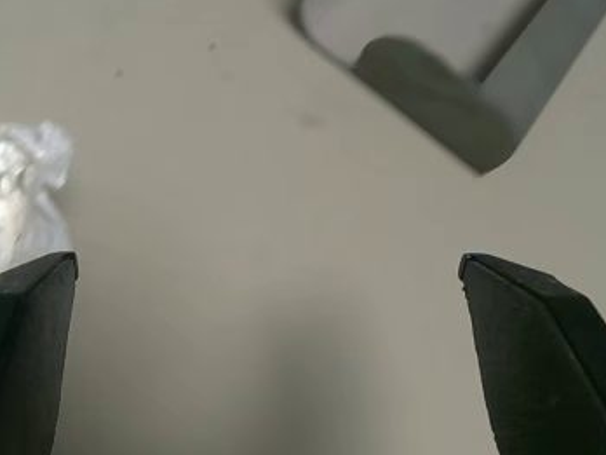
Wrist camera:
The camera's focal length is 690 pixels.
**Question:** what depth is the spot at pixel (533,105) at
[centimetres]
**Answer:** 23.3 centimetres

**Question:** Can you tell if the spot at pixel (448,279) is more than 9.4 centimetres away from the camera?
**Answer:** yes

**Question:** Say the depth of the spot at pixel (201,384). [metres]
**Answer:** 0.176 metres

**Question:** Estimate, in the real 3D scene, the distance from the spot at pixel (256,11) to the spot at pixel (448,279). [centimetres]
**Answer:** 11.4 centimetres

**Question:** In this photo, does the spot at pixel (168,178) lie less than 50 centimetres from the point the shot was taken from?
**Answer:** yes

